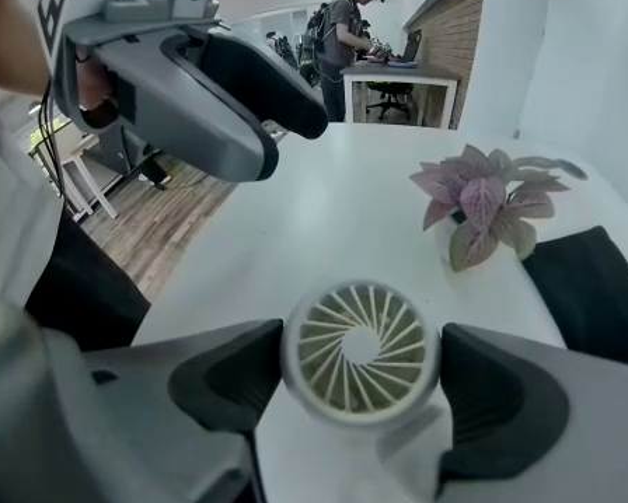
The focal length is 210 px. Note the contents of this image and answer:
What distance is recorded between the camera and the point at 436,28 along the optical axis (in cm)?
121.8

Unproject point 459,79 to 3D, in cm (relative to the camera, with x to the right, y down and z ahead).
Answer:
(99.1, -123.5, 95.3)

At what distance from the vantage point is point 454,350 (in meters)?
0.063

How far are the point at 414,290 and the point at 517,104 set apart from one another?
1.712ft

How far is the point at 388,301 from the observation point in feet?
0.268

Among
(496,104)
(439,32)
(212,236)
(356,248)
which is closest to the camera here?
(356,248)

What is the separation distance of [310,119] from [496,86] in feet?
2.120

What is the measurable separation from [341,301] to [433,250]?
0.359 feet

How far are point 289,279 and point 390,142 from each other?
0.263m

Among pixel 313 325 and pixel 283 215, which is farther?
pixel 283 215

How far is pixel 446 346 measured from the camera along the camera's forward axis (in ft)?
0.226

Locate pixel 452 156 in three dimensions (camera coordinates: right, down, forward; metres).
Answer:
(0.195, -0.135, 0.237)

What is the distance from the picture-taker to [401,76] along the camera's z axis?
3.553 feet

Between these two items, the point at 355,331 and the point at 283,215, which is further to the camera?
the point at 283,215

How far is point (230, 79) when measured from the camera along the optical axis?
11.2 cm

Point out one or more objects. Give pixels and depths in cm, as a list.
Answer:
- small white round plastic fan (359,346): 7.8 cm

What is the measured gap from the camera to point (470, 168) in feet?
0.299

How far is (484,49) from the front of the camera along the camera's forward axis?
332 mm
